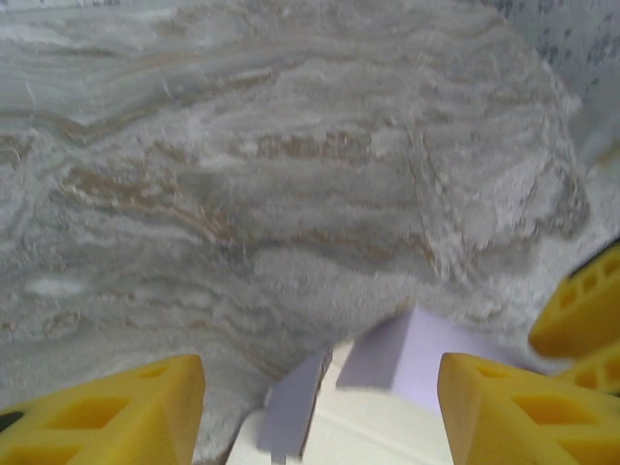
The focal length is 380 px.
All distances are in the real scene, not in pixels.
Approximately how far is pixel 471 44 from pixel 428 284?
0.381 m

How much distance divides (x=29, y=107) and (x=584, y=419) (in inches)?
15.49

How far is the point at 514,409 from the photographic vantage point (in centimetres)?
6.4

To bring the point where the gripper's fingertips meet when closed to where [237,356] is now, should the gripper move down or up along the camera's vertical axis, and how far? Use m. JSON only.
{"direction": "down", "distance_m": 0.052}

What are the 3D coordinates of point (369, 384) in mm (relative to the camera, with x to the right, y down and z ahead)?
(22, 61, 153)

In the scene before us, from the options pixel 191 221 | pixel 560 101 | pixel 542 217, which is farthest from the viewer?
pixel 560 101

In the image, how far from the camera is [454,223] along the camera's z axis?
0.376 meters

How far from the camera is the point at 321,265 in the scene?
12.47 inches

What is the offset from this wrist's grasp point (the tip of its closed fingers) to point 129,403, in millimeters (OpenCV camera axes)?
(-35, -4, -25)

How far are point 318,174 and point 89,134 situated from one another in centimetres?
19.6

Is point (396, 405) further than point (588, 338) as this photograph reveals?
Yes

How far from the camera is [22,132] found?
29.6 centimetres

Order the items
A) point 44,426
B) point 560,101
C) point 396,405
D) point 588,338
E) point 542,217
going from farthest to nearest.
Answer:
point 560,101
point 542,217
point 396,405
point 588,338
point 44,426

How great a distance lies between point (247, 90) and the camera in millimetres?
377

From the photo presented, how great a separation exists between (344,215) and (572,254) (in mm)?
258

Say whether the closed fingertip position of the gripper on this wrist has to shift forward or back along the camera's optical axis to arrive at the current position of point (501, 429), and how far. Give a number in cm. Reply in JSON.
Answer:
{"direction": "back", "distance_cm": 3.0}

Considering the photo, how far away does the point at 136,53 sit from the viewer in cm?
36.0

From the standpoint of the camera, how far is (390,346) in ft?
0.515

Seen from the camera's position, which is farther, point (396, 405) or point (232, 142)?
point (232, 142)

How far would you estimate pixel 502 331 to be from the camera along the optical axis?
1.104 ft

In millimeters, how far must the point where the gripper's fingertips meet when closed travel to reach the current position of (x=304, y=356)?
197

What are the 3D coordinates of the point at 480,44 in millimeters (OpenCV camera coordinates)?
(233, -267, 532)

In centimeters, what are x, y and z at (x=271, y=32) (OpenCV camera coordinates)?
(-4.8, -22.5, 42.4)

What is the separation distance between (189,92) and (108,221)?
0.148 m

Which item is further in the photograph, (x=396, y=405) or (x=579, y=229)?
(x=579, y=229)

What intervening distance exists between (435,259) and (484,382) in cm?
29.0

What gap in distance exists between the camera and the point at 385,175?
37.8 centimetres
